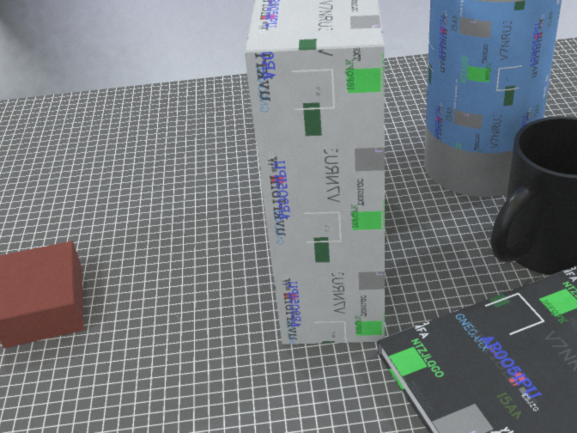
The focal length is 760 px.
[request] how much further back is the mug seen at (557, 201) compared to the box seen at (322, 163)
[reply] roughly 3.1 inches
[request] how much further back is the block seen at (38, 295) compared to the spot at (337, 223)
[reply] roughly 3.1 inches
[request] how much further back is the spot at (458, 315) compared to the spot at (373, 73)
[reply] roughly 4.4 inches
